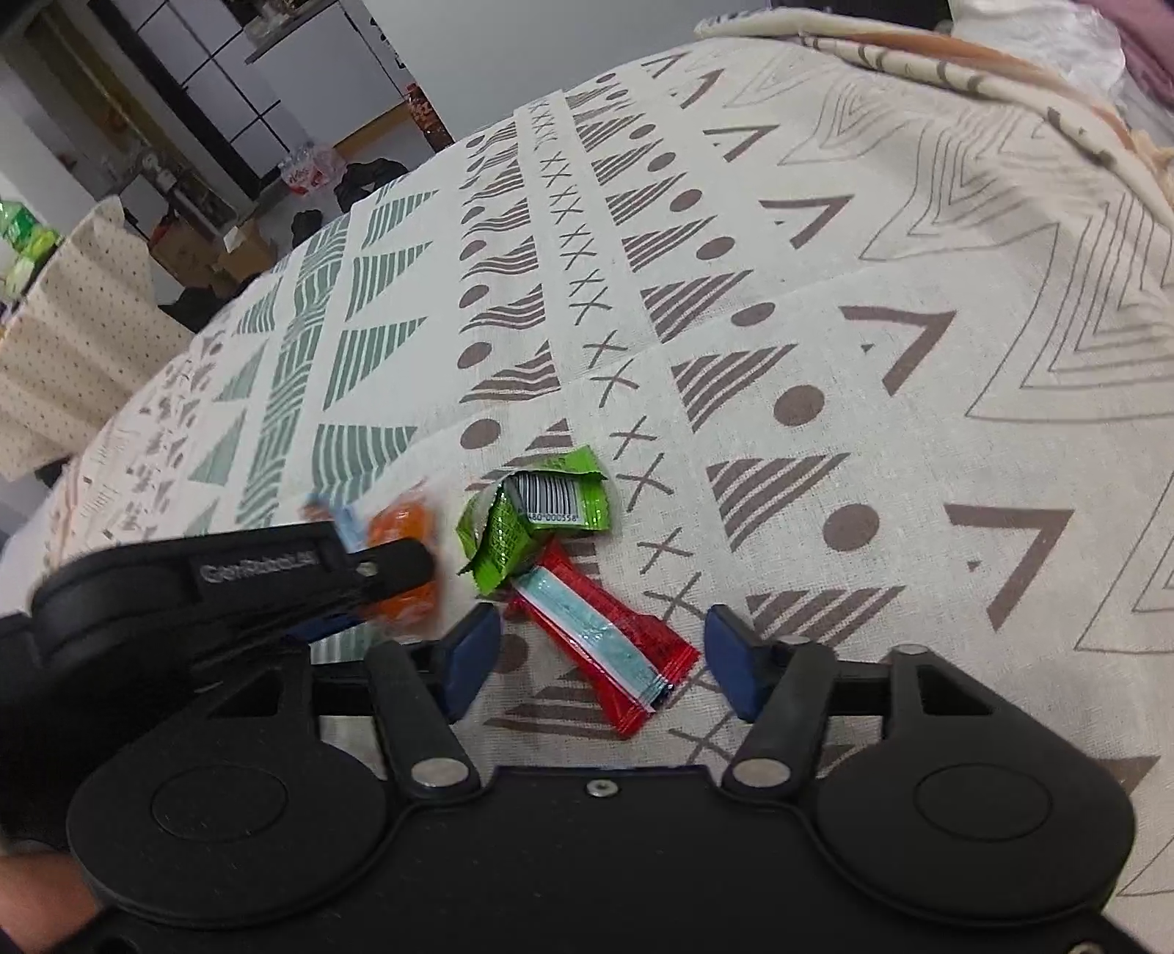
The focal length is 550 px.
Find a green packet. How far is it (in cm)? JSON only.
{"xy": [552, 494], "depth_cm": 17.8}
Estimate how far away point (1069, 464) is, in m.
0.124
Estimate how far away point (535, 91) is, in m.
1.118
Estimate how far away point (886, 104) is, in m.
0.195
